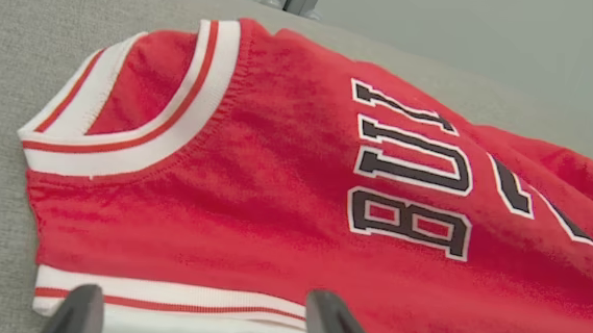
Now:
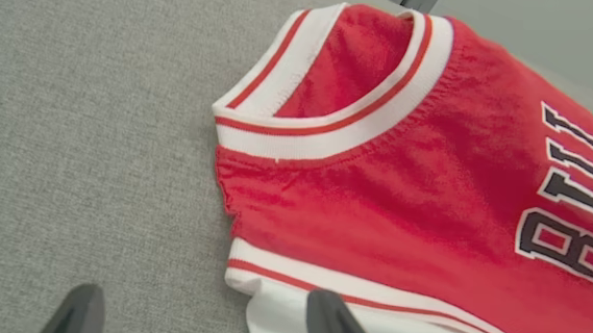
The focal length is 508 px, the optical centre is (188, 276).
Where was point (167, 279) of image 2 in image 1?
[7, 330]
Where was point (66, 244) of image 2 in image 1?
out of view
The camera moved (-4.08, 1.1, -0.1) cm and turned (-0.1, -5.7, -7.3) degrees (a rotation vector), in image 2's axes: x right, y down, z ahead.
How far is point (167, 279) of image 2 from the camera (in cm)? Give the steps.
Match in image 1: (7, 330)
Lens distortion: small
Corrected for the turn = (7, 330) rotated by (0.1, 5.7, 7.3) degrees = (57, 308)
Shift in x = 57 - 167 = -110 px
Pixels from centre = 57 - 188 = -131 px
Depth = (focal length * move right - pixels from centre * move ahead) / shift = (508 * (-4.08) - (-131) * (-0.1)) / (-110) = (-2072.64 - 13.1) / (-110) = -2085.74 / (-110) = 19.0 cm
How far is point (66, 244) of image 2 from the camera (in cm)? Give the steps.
Match in image 1: out of view, so can't triangulate
Depth by eye ~ 18.6 cm
